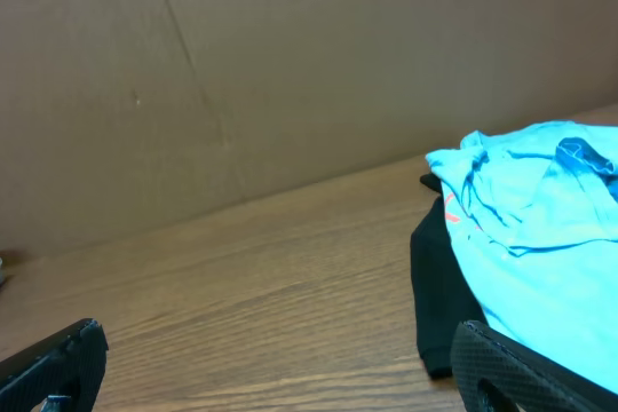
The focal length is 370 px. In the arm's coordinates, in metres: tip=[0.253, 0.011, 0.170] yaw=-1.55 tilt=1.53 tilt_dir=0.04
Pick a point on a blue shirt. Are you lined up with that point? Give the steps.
Blue shirt: at (556, 229)
Spot straight below the gripper: below the picture
Offset right in the picture ≈ 0.210 m
Offset up in the picture ≈ 0.221 m
Picture right, in the arm's axes = (cos(yaw), sin(yaw)) = (cos(-1.55), sin(-1.55)) = (0.021, -1.000)
Picture up, in the arm's axes = (-sin(yaw), cos(yaw)) = (1.000, 0.021)
Move = offset right · picture right + offset up · picture up = 0.210 · (0.021, -1.000) + 0.221 · (1.000, 0.021) = (0.225, -0.205) m
Target = tip + move = (0.253, 0.011) + (0.225, -0.205) = (0.478, -0.194) m
Length of the move = √(0.225² + (-0.205)²) = 0.304 m
Lined up (within 0.02 m)? 0.304 ≥ 0.02, so no
